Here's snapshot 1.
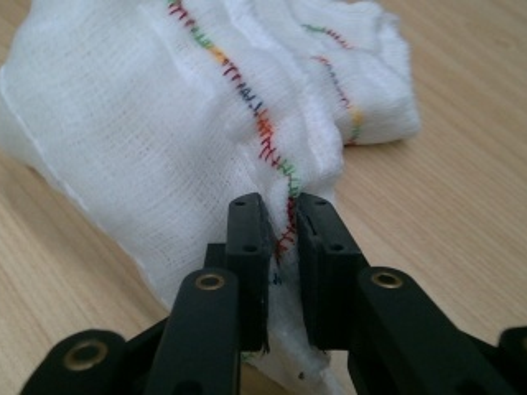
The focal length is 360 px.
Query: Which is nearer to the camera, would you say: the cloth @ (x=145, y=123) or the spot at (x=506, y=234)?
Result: The cloth @ (x=145, y=123)
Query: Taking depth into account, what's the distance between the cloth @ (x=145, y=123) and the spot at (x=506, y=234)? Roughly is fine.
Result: 144 mm
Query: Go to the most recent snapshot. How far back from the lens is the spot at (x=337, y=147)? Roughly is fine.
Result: 116 mm
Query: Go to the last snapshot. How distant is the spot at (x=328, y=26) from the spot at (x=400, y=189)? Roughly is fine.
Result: 91 mm
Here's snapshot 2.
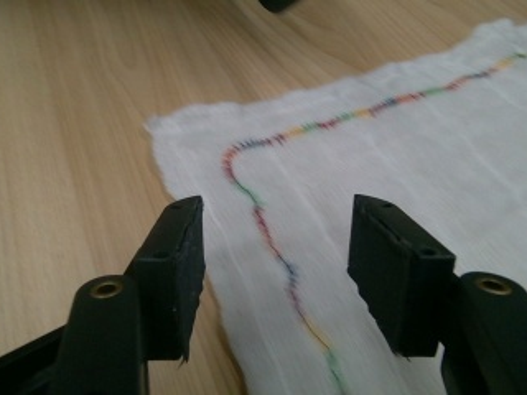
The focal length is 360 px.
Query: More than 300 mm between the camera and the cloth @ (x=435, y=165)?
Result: No
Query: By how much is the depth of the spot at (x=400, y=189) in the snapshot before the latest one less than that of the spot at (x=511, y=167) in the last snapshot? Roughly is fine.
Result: 44 mm
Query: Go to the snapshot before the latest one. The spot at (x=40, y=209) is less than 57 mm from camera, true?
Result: No
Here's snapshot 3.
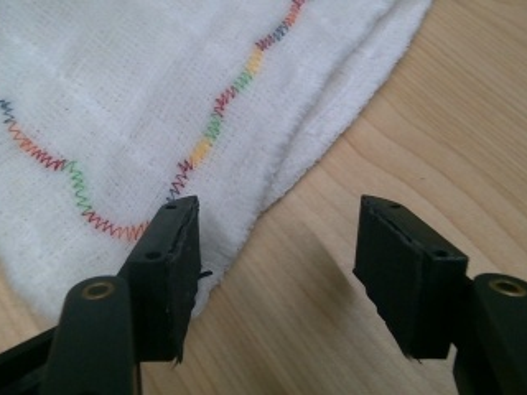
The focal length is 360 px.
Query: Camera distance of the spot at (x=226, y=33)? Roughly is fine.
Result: 139 mm
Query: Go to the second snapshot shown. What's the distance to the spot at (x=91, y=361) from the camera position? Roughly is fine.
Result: 49 mm
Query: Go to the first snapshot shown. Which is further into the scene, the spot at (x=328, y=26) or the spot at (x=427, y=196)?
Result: The spot at (x=328, y=26)
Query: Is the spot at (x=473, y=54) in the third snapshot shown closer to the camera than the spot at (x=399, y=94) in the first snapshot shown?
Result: No
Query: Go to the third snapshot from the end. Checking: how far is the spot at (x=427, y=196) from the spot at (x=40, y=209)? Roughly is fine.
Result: 144 mm
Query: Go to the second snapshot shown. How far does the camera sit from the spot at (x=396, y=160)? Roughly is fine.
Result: 182 mm
